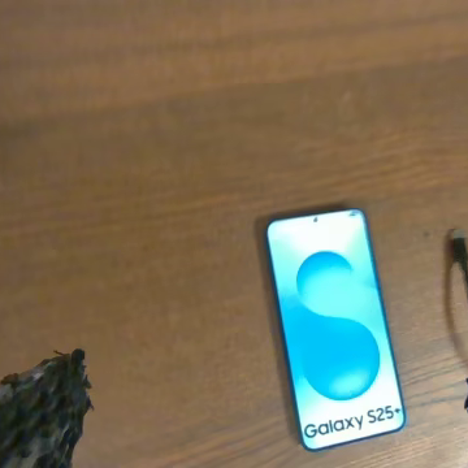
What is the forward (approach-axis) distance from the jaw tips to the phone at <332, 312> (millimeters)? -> The phone at <332, 312>: 172 mm.
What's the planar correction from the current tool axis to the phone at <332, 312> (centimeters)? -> You'd move 3.1 cm to the right and 10.7 cm down.
